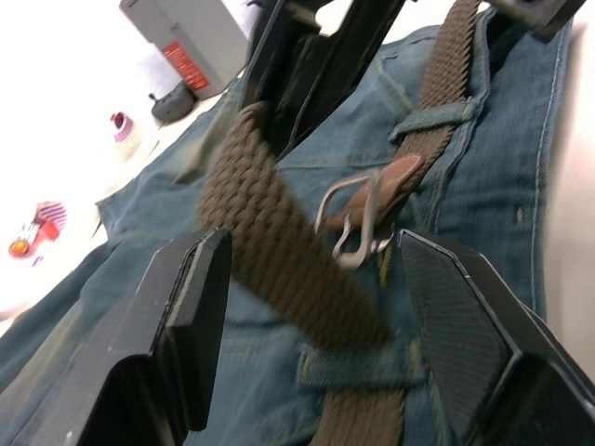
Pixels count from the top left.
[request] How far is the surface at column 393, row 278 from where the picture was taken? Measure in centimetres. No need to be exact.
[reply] Somewhere near 15 cm.
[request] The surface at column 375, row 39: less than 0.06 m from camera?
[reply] No.
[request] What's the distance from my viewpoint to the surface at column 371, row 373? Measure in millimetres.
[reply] About 128 mm from the camera.
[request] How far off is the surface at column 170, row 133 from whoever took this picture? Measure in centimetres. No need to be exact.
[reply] Its depth is about 61 cm.
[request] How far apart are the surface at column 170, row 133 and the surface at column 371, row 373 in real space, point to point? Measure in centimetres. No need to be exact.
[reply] The distance is about 58 cm.
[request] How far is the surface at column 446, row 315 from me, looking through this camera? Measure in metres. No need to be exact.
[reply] Roughly 0.07 m from the viewpoint.
